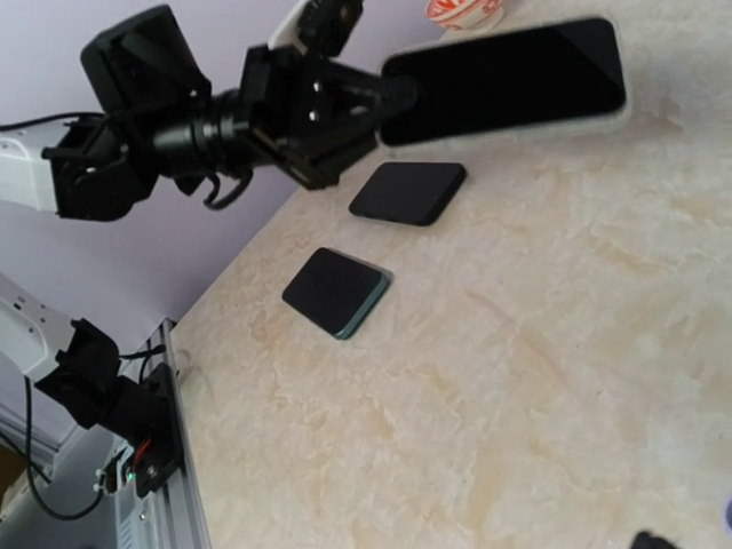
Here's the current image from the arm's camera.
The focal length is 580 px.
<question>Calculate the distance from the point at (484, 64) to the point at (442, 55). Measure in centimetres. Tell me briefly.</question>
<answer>Roughly 2.9 cm in a straight line.</answer>
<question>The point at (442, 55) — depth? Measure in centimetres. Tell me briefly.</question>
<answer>Estimated at 34.6 cm.</answer>
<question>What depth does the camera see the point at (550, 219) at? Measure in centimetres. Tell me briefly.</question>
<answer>Around 41.8 cm.</answer>
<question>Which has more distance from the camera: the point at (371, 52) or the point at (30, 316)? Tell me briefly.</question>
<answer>The point at (371, 52) is farther.</answer>
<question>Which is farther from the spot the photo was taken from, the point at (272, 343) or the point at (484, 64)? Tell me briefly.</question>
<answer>The farther one is the point at (272, 343).</answer>
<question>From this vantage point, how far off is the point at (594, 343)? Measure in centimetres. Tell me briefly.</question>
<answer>Estimated at 33.0 cm.</answer>
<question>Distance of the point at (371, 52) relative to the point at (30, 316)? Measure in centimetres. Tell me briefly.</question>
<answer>Around 55.5 cm.</answer>
